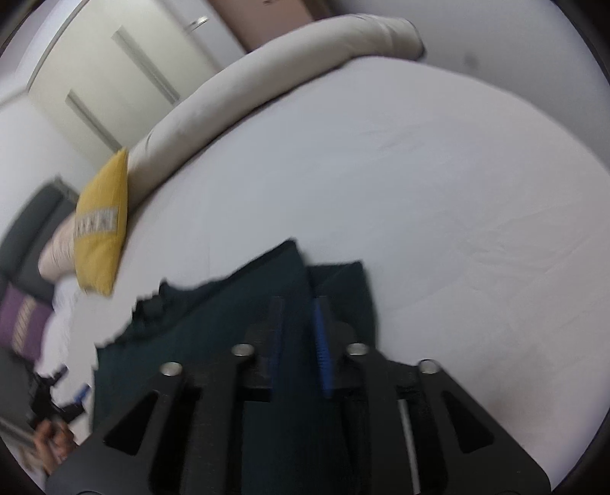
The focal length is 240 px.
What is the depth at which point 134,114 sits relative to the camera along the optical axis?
1.490 meters

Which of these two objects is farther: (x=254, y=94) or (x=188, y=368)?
(x=254, y=94)

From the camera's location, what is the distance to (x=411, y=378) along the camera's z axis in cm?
6.2

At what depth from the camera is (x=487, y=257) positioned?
0.425 feet

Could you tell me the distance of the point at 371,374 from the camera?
0.064 metres

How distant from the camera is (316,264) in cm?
20.6

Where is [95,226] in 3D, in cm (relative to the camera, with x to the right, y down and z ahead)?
(-55.1, -6.4, 47.4)

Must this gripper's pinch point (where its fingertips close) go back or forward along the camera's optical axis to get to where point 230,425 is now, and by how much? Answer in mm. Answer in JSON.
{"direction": "back", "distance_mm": 84}

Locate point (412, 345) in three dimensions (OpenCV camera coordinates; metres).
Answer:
(0.076, 0.063, 0.133)

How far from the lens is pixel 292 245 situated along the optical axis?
0.226 meters

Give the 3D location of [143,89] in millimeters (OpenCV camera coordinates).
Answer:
(-1326, -1399, 1373)

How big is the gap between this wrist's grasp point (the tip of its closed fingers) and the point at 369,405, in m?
0.080

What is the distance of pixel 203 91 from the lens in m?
0.474

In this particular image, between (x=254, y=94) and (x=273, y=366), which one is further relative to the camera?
(x=254, y=94)

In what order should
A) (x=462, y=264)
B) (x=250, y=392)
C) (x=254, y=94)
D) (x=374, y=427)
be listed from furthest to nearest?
1. (x=254, y=94)
2. (x=462, y=264)
3. (x=250, y=392)
4. (x=374, y=427)

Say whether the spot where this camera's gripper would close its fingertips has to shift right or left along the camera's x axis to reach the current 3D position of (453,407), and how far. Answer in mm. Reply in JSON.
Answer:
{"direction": "right", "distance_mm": 47}

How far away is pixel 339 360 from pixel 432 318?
3.75 inches

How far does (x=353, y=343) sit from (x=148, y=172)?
738 mm

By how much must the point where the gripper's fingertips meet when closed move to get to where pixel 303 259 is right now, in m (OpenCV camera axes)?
(0.005, -0.028, 0.083)

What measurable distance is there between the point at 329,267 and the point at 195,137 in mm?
564

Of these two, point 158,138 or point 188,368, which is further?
point 158,138

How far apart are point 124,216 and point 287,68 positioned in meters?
0.603

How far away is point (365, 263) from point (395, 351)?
2.86 inches

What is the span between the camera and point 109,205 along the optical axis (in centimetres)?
49.8

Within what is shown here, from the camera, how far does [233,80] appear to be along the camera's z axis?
1.492 feet

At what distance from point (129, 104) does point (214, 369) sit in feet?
7.829

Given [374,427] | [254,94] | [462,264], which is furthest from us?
[254,94]
